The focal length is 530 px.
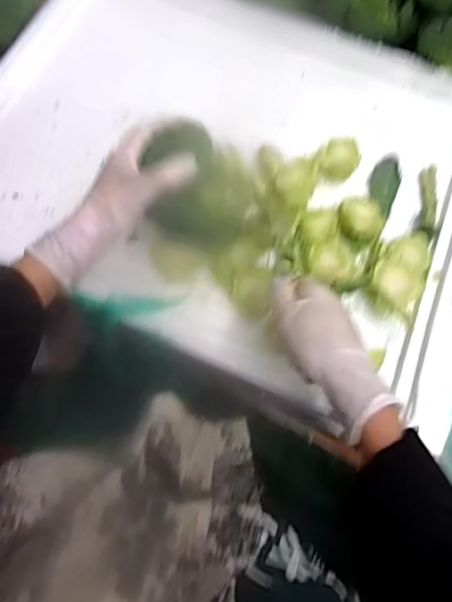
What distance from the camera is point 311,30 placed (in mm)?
639

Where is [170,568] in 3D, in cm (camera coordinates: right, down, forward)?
(-2.7, 11.7, 27.7)

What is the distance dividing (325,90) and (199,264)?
29.1 cm

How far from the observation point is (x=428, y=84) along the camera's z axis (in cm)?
61.2

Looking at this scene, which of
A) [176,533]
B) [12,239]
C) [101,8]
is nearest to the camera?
[176,533]

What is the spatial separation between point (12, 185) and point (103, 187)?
0.531 feet

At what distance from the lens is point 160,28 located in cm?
62.9

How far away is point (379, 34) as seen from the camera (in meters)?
0.612

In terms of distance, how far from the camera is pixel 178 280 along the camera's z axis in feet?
1.776

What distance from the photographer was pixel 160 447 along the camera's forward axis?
1.141ft

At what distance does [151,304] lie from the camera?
0.535 m

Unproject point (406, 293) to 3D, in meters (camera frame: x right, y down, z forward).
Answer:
(0.180, -0.018, 0.546)

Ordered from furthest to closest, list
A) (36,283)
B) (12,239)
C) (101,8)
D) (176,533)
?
1. (101,8)
2. (12,239)
3. (36,283)
4. (176,533)

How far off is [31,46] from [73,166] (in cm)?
16.9

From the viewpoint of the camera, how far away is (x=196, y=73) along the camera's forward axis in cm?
63.8

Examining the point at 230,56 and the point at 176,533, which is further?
the point at 230,56

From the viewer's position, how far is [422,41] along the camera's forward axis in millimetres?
593

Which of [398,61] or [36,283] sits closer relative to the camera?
[36,283]

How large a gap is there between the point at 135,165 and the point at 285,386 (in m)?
0.253

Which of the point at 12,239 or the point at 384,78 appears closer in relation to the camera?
the point at 12,239

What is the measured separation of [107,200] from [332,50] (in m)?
0.381

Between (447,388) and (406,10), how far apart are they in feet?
1.395

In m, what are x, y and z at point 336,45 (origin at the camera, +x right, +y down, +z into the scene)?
(0.142, -0.337, 0.636)
